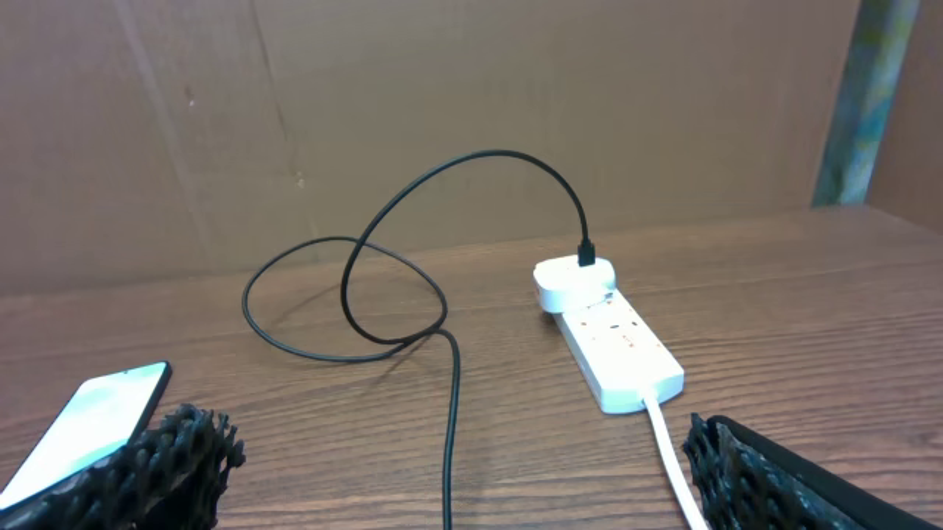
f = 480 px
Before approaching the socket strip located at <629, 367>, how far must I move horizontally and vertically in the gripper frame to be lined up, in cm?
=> Move the gripper 11.7 cm to the right and 14.2 cm down.
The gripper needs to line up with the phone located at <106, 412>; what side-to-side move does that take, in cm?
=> Estimate: 29.6 cm to the left.
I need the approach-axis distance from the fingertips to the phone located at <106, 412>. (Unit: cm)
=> It's 22.7 cm.
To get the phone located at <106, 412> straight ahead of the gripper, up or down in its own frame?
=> In the gripper frame, pointing straight at the phone located at <106, 412> requires the gripper to move down.
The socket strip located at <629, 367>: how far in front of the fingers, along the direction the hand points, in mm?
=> Roughly 213 mm ahead of the tips.
